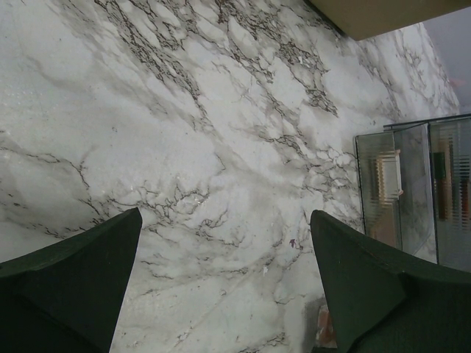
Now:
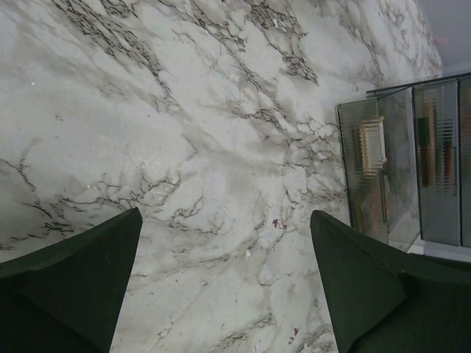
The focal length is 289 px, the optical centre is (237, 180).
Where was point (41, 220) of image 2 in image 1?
[90, 216]
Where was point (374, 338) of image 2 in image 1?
on the gripper
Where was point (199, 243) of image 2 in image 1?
[221, 254]
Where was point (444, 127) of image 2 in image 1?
[461, 162]
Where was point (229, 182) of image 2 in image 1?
[252, 199]
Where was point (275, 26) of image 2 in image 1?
[300, 62]
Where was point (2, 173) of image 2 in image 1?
[65, 171]
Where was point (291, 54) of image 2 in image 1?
[314, 88]
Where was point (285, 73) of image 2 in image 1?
[308, 104]
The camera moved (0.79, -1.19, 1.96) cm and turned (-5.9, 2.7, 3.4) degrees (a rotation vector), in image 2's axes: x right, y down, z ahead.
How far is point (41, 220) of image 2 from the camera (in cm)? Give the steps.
Match in image 1: (90, 216)
Lens distortion: small
With the camera's turn undone = (90, 216) rotated by (5.9, -2.7, -3.4) degrees = (75, 196)
Disparity in x = 75 - 41 = 34 px
Pixels from centre = 75 - 237 = -162 px
Depth = (focal length × move right - pixels from centre × move ahead) / disparity = (289 × 0.79 - (-162) × 1.96) / 34 = (228.31 - (-317.52)) / 34 = 545.83 / 34 = 16.1 cm
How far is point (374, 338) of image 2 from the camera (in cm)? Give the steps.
Match in image 1: it moves with the camera, so can't triangulate
Depth by eye ≈ 8.2 cm
